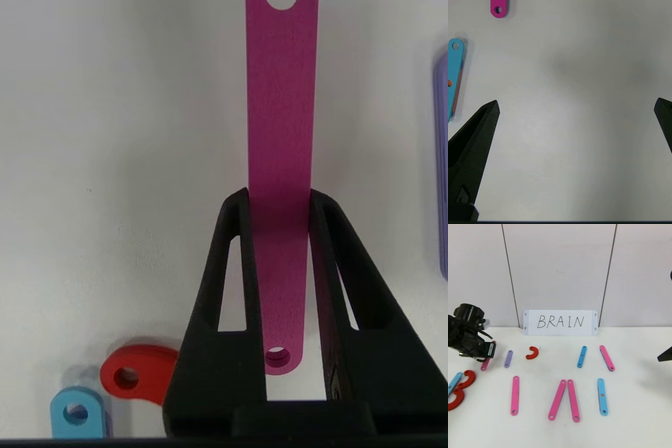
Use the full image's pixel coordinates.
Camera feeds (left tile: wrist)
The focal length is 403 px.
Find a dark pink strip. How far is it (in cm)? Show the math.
Location: (282, 124)
Edges: (248, 187), (310, 187)
Apparent span = 310 - 248 = 62 px
Actual span ~ 1.8 cm
Depth = focal length * actual span / apparent span = 403 * 1.8 / 62 = 11.7 cm
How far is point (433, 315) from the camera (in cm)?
15.8
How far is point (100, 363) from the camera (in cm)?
16.3
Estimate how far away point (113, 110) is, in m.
0.148
